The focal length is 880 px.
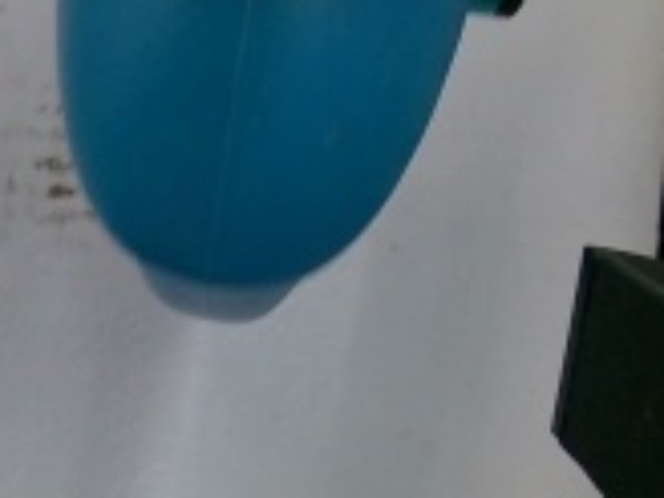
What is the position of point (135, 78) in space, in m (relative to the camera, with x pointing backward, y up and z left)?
(-0.102, 0.020, 0.023)

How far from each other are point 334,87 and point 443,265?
0.269 meters

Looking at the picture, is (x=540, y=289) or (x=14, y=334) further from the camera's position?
(x=540, y=289)

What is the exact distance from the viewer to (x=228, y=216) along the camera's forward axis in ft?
0.358

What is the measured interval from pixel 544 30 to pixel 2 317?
251 mm

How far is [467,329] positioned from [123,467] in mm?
148

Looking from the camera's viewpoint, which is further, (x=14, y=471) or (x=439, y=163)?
(x=439, y=163)

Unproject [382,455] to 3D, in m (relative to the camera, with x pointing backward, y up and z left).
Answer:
(-0.355, -0.082, -0.019)

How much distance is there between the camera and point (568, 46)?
38.7 cm

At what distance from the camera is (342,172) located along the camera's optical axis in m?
0.110

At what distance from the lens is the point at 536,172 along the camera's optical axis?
37.8cm

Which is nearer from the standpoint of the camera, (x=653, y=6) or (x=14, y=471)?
(x=14, y=471)

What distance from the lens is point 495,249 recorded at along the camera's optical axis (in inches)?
14.64

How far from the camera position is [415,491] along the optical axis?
35.5 centimetres

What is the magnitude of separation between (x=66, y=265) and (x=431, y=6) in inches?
10.57

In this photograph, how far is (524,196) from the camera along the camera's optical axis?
376 mm

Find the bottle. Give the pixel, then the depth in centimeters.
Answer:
[269, 54], 9.9 centimeters

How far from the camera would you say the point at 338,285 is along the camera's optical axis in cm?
36.1
